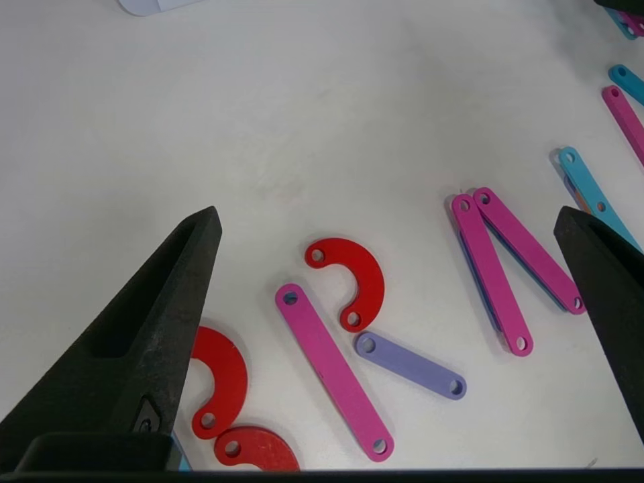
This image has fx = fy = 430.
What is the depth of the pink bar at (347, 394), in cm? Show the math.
Real span ~ 13.0 cm
Edge pixels: (282, 287), (386, 458)
Span in pixels = sqrt((386 - 282)**2 + (458 - 287)**2) = 200 px
Distance from the camera = focal length * real span / span in pixels = 430 * 13.0 / 200 = 27.9 cm
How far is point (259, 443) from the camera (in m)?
0.262
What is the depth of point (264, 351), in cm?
28.3
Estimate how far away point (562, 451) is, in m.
0.319
